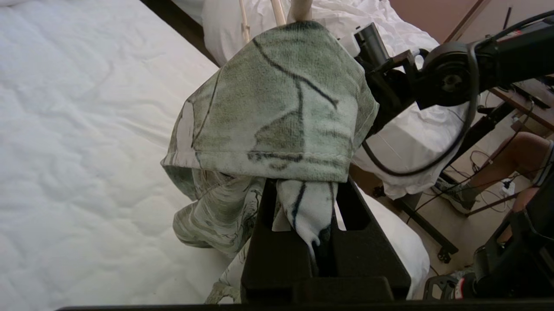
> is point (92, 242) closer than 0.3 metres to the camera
Nope.
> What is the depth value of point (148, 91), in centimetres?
62.8
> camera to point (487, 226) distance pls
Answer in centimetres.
172.2
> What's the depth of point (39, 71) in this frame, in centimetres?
56.8
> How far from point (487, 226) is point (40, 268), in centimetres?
212.9
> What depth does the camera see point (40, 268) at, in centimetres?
35.5
